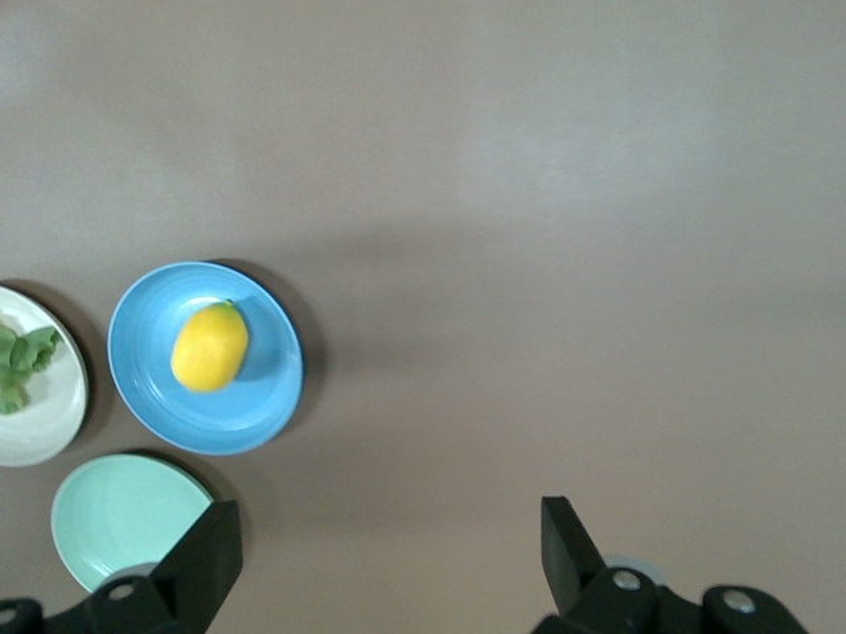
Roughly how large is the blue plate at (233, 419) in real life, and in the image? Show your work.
Actual size: about 20.2 cm
Edges: (133, 285), (278, 430)
Size in the image = sqrt((278 - 133)^2 + (430 - 285)^2) = 205 px
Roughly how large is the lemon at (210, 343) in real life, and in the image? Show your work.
Actual size: about 8.8 cm
Edges: (195, 391), (225, 301)
Size in the image = sqrt((225 - 195)^2 + (391 - 301)^2) = 95 px
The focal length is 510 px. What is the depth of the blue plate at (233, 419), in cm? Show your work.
Depth = focal length * actual size / size in the image = 510 * 20.2 / 205 = 50.3 cm
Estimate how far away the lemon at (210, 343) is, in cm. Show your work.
Depth = focal length * actual size / size in the image = 510 * 8.8 / 95 = 47.2 cm
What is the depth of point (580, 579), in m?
0.113
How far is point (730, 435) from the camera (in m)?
0.501
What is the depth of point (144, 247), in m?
0.518
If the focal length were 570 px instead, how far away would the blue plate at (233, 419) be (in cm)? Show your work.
Depth = focal length * actual size / size in the image = 570 * 20.2 / 205 = 56.2 cm
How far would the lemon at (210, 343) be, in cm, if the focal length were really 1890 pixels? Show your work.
Depth = focal length * actual size / size in the image = 1890 * 8.8 / 95 = 175.1 cm
